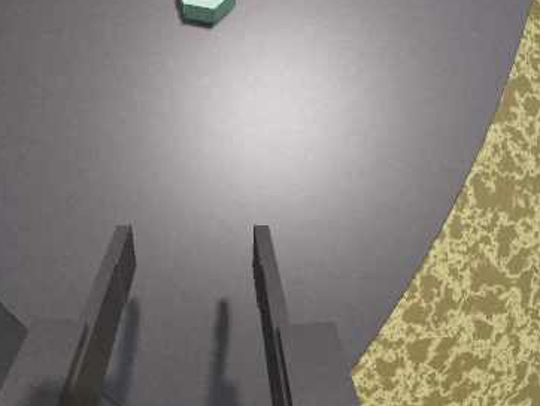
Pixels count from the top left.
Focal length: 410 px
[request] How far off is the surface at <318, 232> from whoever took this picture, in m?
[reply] 0.269m.
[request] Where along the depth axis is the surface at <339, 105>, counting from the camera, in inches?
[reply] 11.0in.
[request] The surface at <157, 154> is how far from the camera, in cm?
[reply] 26.2cm.
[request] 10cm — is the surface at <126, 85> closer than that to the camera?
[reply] No.
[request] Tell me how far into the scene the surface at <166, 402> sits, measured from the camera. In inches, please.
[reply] 9.7in.
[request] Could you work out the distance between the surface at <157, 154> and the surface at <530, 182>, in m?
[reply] 1.305m.
